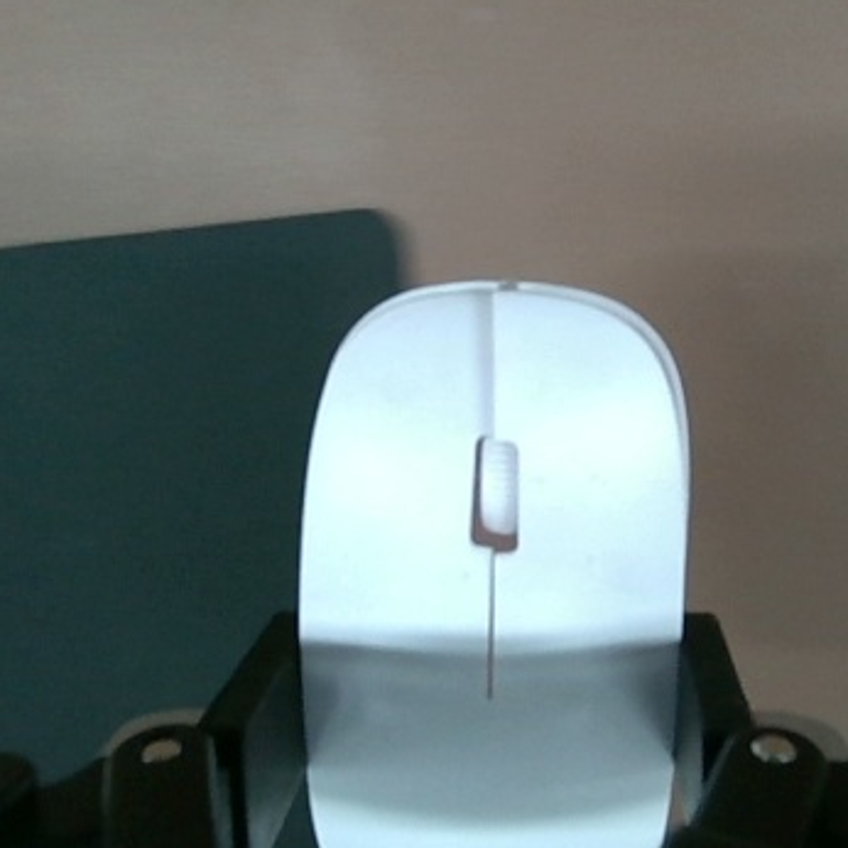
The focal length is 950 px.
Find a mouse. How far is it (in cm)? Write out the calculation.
Location: (498, 479)
Edge pixels: (300, 595), (682, 595)
Size in the image = 682 - 300 = 382 px
True size: about 5.6 cm
Distance = focal length * true size / size in the image = 950 * 5.6 / 382 = 13.9 cm
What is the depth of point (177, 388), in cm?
27.7
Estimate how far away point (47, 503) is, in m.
0.286
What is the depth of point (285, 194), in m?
0.267
